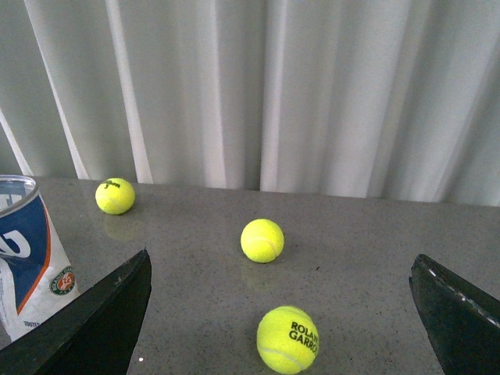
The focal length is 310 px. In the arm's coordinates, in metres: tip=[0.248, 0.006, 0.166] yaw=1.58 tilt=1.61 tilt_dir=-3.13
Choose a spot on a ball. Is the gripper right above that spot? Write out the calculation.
Ball: pixel (287, 338)
Where the gripper would land: below the picture
Offset right in the picture ≈ 0.025 m
Offset up in the picture ≈ 0.131 m
Picture right, in the arm's axes = (cos(yaw), sin(yaw)) = (cos(1.58), sin(1.58)) = (-0.009, 1.000)
Picture up, in the arm's axes = (-sin(yaw), cos(yaw)) = (-1.000, -0.009)
Move = offset right * picture right + offset up * picture up = 0.025 * (-0.009, 1.000) + 0.131 * (-1.000, -0.009) = (-0.131, 0.024) m
New position = tip + move = (0.248, 0.006) + (-0.131, 0.024) = (0.117, 0.030) m
Length of the move = sqrt((-0.131)^2 + 0.024^2) = 0.133 m
Lined up (within 0.02 m)? 0.133 >= 0.02, so no
